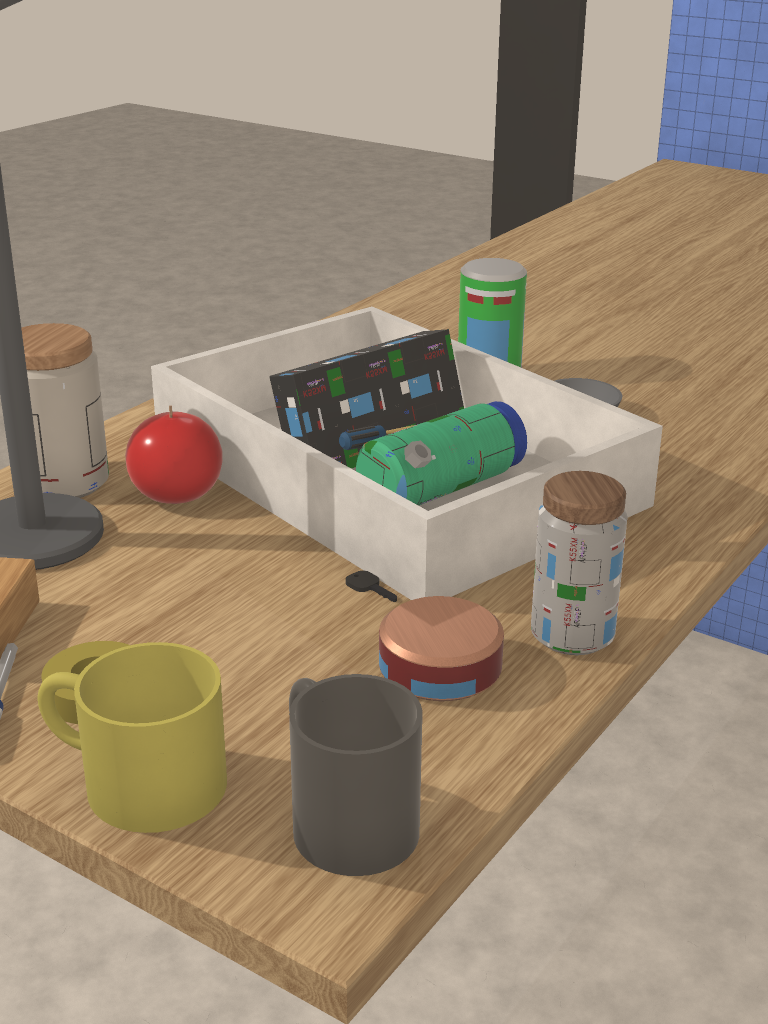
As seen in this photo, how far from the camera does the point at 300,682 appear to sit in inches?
30.91

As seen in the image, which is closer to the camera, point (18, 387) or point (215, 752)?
point (215, 752)

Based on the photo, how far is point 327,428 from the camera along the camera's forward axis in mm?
1148

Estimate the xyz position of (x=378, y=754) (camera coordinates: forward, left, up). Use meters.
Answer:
(0.708, 0.003, -0.129)

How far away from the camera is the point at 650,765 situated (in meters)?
2.230

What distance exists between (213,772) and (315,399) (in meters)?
0.436

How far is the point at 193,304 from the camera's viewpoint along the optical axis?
13.967 feet

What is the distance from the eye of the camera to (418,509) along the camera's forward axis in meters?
0.972

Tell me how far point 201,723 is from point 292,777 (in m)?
0.061

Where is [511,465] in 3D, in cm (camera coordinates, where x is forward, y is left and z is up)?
(117.3, -11.2, 4.1)

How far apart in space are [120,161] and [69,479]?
5127 mm

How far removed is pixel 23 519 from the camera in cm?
106.5

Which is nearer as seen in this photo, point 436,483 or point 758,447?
point 436,483

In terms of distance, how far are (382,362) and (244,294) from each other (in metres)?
3.250

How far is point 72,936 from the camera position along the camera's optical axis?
1.887 meters

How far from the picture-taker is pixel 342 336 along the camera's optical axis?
4.392ft

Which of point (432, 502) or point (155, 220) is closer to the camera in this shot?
point (432, 502)
